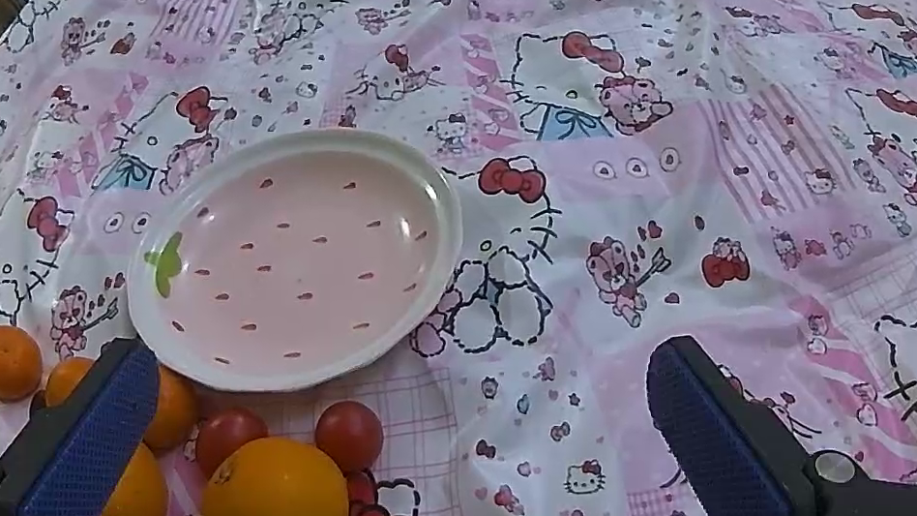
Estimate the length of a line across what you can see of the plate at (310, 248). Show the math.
True size ≈ 19.6 cm
Edge pixels: (132, 318), (458, 203)
Size in pixels = sqrt((458 - 132)^2 + (318 - 203)^2) = 346 px
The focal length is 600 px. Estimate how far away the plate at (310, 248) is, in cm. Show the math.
Depth = focal length * true size / size in pixels = 600 * 19.6 / 346 = 34.0 cm
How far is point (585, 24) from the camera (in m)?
0.478
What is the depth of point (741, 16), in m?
0.446
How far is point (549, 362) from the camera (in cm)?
26.6
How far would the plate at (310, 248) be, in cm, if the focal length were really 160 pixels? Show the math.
Depth = focal length * true size / size in pixels = 160 * 19.6 / 346 = 9.1 cm
